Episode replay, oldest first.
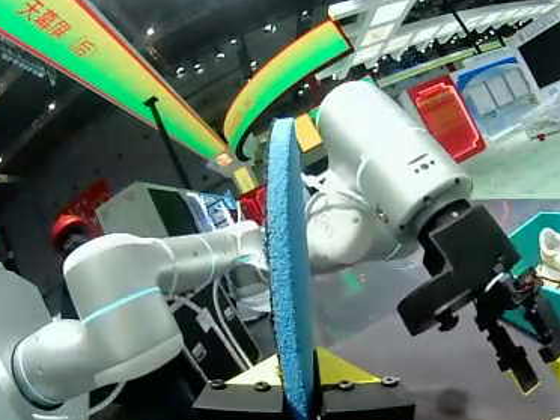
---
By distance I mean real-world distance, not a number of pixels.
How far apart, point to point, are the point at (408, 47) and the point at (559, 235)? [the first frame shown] I'd say 9.53 meters.
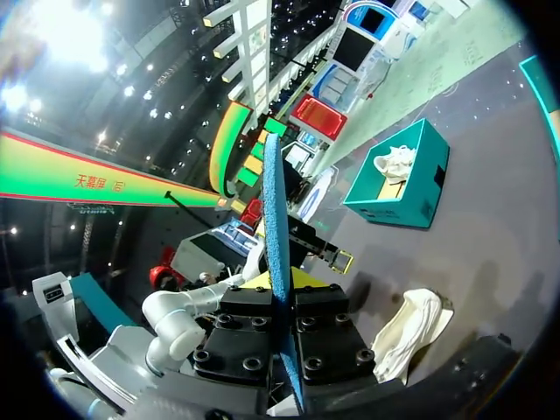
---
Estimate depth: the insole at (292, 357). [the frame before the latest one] I'd estimate 0.08 meters.
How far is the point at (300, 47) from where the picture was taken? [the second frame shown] It's about 6.98 meters away.
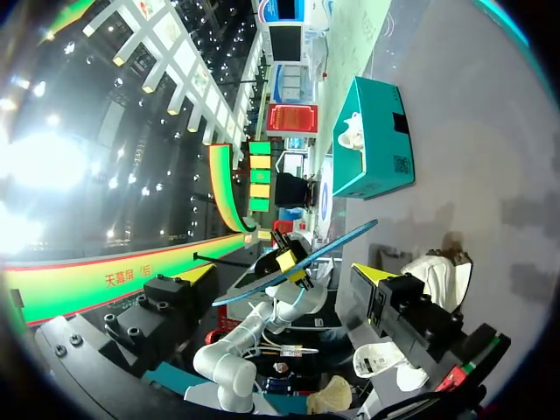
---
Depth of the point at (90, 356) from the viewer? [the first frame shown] The depth is 0.32 meters.
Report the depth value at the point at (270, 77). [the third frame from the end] Its depth is about 7.45 meters.
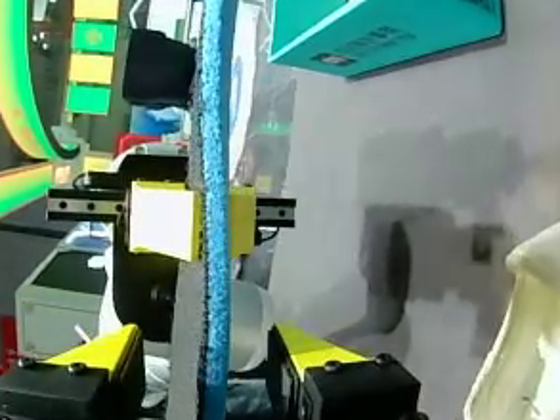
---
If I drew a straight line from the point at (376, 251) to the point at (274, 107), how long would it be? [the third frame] Roughly 8.17 meters.
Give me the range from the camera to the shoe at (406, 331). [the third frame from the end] The camera is 0.22 meters from the shoe at (406, 331).
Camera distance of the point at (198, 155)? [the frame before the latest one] That's 6.98 meters.
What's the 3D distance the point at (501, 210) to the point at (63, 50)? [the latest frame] Roughly 8.26 meters in a straight line.
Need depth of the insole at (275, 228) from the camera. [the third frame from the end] It's about 0.09 meters away.
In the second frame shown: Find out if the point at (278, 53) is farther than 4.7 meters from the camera Yep.
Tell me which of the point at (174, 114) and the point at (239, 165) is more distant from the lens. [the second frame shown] The point at (239, 165) is further.
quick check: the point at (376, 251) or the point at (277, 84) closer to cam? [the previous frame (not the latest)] The point at (376, 251), I think.
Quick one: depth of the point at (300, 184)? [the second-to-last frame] Estimated at 7.39 meters.
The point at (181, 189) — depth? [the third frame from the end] Roughly 6.83 meters from the viewpoint.
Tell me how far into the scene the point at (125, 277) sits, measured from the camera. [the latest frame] It's about 0.22 meters away.
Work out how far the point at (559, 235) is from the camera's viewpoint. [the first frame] I'd estimate 0.56 meters.
